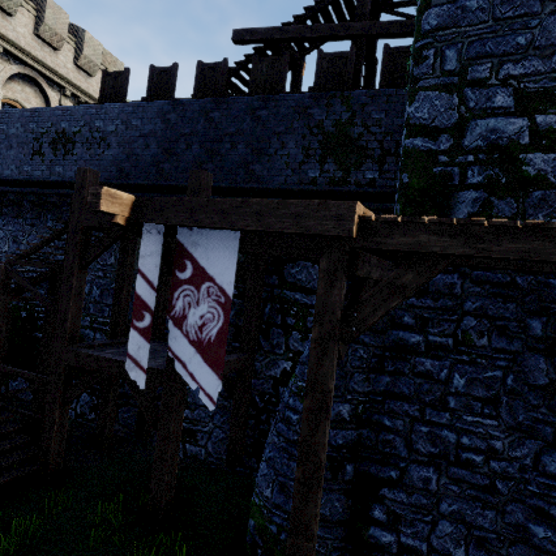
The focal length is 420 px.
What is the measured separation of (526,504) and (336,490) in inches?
107

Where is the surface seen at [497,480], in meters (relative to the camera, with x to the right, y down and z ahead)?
(3.22, 2.96, 5.94)

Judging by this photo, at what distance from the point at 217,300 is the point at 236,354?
4804 millimetres

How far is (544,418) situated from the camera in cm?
584

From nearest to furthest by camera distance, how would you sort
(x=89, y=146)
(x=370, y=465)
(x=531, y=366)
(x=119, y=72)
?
(x=531, y=366)
(x=370, y=465)
(x=89, y=146)
(x=119, y=72)

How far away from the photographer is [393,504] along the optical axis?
6.40m

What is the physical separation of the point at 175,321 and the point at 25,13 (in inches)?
780

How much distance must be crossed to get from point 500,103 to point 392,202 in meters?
3.41

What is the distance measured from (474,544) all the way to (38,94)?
24578 millimetres

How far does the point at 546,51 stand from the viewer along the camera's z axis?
6.67 m

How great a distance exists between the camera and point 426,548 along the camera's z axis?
240 inches

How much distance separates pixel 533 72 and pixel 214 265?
620 cm

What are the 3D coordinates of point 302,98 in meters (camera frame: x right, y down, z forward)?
(0.66, -4.73, 10.93)

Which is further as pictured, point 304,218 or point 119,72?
point 119,72

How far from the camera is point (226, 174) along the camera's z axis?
38.5 feet

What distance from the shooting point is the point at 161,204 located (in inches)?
253

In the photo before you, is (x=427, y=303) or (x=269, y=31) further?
(x=269, y=31)

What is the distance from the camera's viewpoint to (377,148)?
33.0 feet

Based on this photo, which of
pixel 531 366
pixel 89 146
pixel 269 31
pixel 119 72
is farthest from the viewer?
pixel 119 72

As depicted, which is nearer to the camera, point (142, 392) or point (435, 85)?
point (435, 85)

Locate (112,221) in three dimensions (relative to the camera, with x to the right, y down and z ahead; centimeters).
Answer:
(-250, -87, 654)

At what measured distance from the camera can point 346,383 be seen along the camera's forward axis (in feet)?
22.5

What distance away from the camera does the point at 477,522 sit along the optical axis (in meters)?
5.91
